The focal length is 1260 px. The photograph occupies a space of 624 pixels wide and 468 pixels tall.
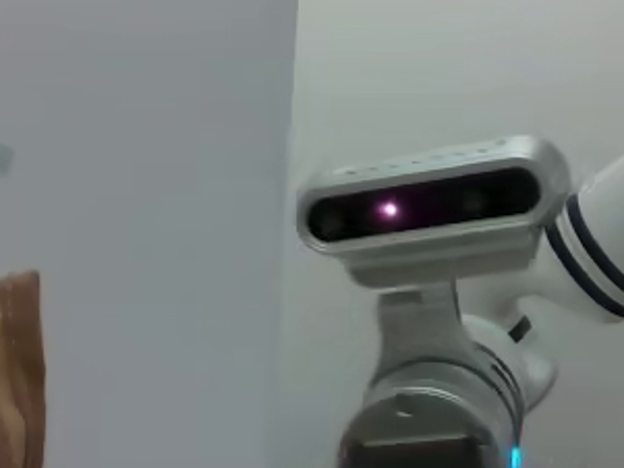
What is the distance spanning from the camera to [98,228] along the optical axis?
0.867m

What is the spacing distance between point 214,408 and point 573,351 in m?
1.182

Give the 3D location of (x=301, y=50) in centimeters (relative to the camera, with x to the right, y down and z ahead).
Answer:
(-1.5, -27.2, 187.8)

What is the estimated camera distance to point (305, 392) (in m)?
1.895

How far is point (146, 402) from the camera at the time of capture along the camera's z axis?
0.875 m

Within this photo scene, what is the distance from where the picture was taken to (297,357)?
6.191 ft

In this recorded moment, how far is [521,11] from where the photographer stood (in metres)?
1.905

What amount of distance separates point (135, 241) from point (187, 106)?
0.330 ft

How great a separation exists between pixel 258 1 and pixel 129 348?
258 millimetres

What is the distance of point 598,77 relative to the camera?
192.1cm

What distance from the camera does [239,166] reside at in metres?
0.875

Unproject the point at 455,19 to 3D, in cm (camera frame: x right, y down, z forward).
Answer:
(20.9, -31.7, 189.6)

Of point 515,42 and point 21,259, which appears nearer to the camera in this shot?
point 21,259

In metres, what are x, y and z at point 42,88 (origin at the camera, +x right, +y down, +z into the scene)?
(-0.185, -0.101, 0.858)

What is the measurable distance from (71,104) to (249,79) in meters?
0.125

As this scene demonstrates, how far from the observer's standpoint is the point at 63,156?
86.2 cm

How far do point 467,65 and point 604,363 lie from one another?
1.634 ft

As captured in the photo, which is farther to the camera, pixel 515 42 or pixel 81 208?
pixel 515 42

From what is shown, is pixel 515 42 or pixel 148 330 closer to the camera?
pixel 148 330

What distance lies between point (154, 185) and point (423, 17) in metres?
1.096

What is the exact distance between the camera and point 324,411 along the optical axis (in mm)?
1903
